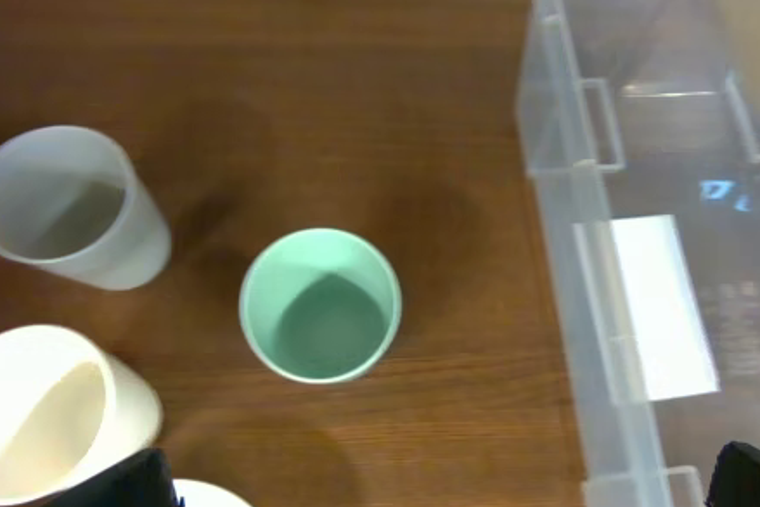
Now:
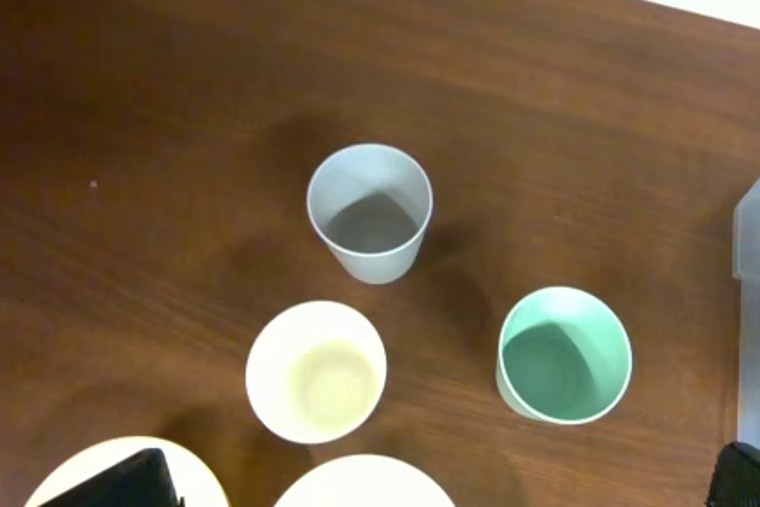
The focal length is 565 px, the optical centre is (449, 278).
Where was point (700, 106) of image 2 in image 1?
[455, 2]
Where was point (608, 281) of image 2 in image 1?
[395, 211]
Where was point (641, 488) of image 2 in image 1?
[477, 418]
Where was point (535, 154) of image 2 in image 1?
[287, 97]
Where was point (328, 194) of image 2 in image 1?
[20, 202]
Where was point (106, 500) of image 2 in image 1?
on the gripper
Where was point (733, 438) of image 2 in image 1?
[560, 336]
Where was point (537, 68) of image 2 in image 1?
[269, 3]
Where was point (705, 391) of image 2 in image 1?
[522, 297]
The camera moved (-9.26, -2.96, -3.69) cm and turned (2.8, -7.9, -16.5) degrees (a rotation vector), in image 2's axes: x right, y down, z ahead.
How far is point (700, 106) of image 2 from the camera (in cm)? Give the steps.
Match in image 1: (455, 2)
Lens distortion: small
With the camera's turn undone = (455, 2) rotated by (-2.8, 7.9, 16.5) degrees = (606, 54)
Parallax in x = 606 - 700 = -94 px
Pixels from centre = 606 - 449 = 157 px
Depth = (focal length × move right - pixels from centre × move ahead) / parallax = (565 × (-9.26) - 157 × (-3.69)) / (-94) = (-5231.9 - (-579.33)) / (-94) = -4652.57 / (-94) = 49.5 cm
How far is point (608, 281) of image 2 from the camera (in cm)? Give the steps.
Match in image 1: (395, 211)
Lens distortion: small
With the camera's turn undone = (395, 211) rotated by (-2.8, 7.9, 16.5) degrees = (489, 237)
Parallax in x = 489 - 608 = -119 px
Pixels from centre = 489 - 449 = 40 px
Depth = (focal length × move right - pixels from centre × move ahead) / parallax = (565 × (-9.26) - 40 × (-3.69)) / (-119) = (-5231.9 - (-147.6)) / (-119) = -5084.3 / (-119) = 42.7 cm
